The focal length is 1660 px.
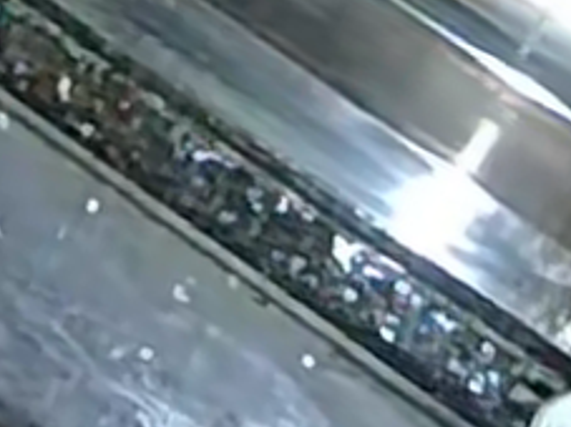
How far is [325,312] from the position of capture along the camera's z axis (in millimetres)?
545

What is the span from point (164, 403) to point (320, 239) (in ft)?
0.243

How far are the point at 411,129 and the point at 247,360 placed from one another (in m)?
0.093

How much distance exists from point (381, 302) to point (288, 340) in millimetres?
33

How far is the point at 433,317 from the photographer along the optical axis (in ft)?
1.777

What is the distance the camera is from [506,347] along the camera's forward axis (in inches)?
21.13

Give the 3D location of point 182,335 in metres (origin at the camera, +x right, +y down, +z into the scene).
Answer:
(-0.034, 0.040, 0.547)

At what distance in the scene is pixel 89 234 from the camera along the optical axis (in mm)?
555

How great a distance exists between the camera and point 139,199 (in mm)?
558

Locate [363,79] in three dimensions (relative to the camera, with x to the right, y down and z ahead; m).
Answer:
(0.026, -0.044, 0.545)

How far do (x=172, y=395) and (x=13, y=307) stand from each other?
60 millimetres

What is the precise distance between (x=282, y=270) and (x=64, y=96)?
0.317ft

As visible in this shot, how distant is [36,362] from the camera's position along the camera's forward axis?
1.792 ft

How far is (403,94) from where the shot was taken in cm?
54.3

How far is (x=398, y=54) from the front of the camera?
0.542 metres

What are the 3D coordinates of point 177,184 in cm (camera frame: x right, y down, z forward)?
(-3.6, -1.0, 55.8)

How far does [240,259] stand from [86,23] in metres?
0.097

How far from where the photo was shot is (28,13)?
1.872 ft
